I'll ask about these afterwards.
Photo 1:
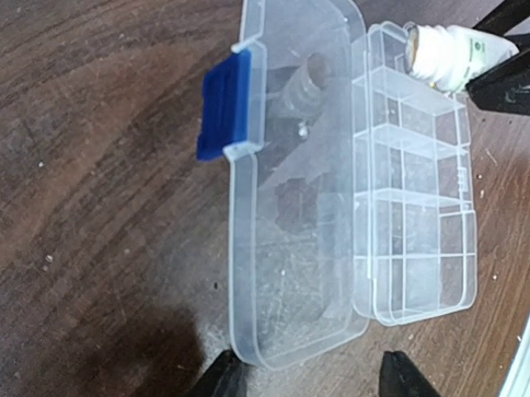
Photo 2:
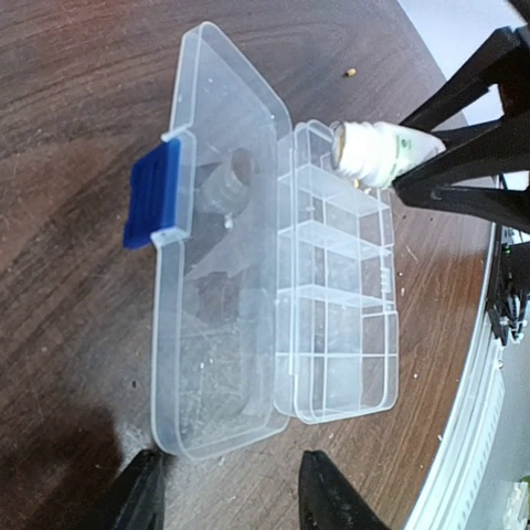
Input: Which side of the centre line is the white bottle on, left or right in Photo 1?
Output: Right
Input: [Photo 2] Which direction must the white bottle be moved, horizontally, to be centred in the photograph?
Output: Left
